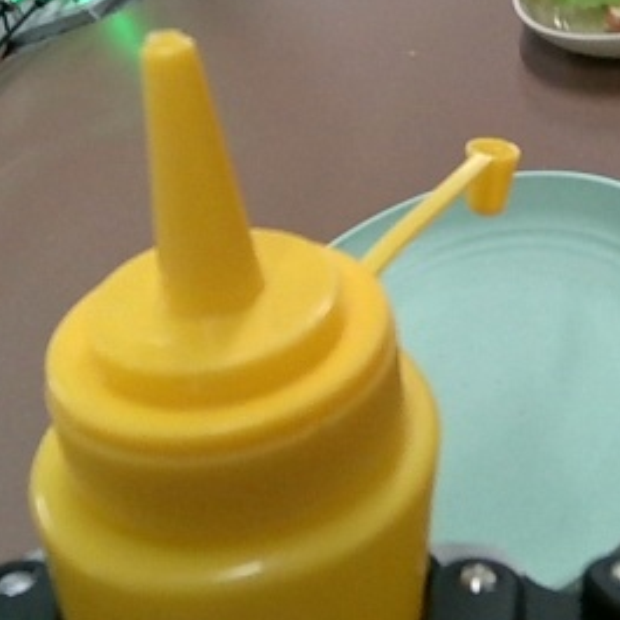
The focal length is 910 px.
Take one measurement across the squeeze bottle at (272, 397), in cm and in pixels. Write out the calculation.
True span ~ 4.3 cm
Endpoints: (46, 374), (435, 414)
Span in the image = sqrt((435 - 46)**2 + (414 - 374)**2) = 391 px
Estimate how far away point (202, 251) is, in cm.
9.5
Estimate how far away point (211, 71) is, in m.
0.721
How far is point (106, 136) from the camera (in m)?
0.708
